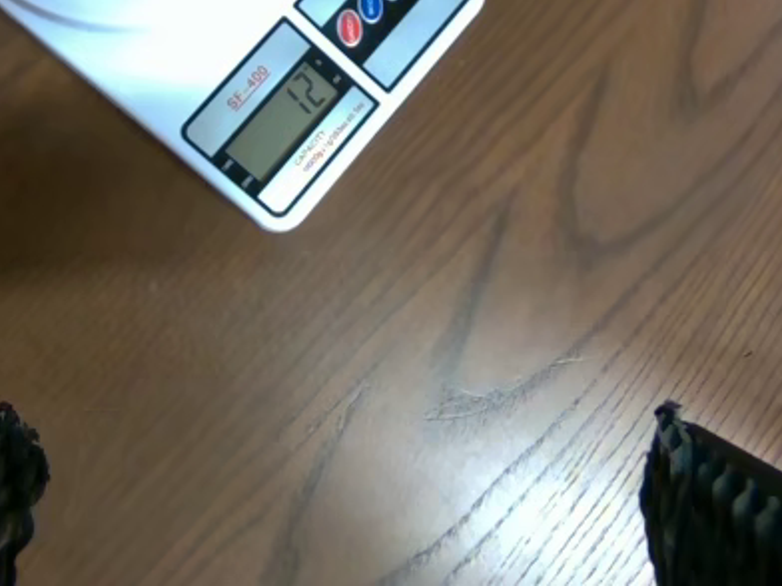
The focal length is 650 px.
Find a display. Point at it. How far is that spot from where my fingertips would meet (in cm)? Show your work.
Where the fingertips would meet: at (341, 455), depth ≈ 9.5 cm
Display: at (292, 110), depth ≈ 27.4 cm
Forward = object depth - fingertip depth = 27.4 - 9.5 = 17.9 cm
Right of the fingertips ≈ -2.3 cm
Down from the fingertips ≈ -8.3 cm
Straight-line distance = sqrt(forward^2 + right^2 + down^2) = sqrt(17.9^2 + (-2.3)^2 + (-8.3)^2) = 19.9 cm
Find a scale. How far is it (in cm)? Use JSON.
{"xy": [260, 56], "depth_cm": 27.1}
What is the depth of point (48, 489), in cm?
26.1
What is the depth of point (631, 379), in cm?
30.1
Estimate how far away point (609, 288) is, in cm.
30.5
